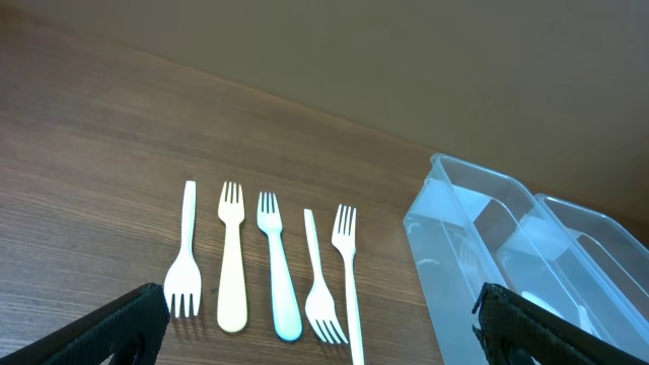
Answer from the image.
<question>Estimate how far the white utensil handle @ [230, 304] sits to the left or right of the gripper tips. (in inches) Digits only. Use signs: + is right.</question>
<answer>-3</answer>
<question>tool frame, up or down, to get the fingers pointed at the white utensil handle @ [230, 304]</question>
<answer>down</answer>
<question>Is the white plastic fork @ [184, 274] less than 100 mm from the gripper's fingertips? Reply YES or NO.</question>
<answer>NO</answer>
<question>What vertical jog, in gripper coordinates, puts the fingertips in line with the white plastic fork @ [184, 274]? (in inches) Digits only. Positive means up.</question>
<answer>-4</answer>
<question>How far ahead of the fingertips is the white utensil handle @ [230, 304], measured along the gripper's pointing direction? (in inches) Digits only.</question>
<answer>5</answer>
